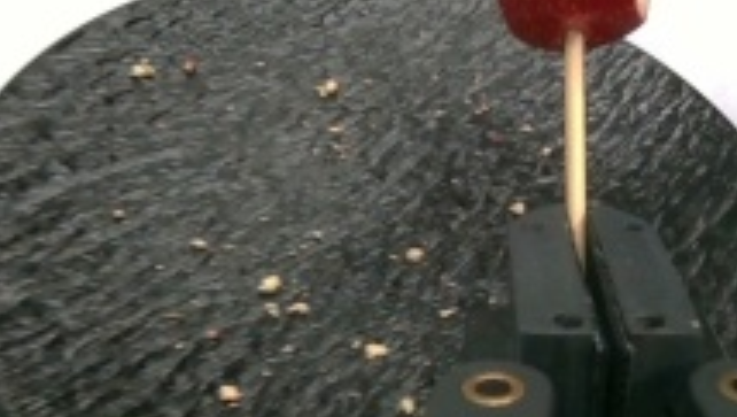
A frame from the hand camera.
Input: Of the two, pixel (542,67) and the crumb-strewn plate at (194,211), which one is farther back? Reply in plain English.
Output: That would be pixel (542,67).
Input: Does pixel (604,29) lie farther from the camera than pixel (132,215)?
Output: no
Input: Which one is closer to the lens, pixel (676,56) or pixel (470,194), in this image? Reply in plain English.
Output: Looks like pixel (470,194).
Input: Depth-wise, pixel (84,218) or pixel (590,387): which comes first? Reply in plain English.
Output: Pixel (590,387) sits closer.
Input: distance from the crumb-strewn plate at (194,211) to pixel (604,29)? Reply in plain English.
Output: That's roughly 11.9 cm.
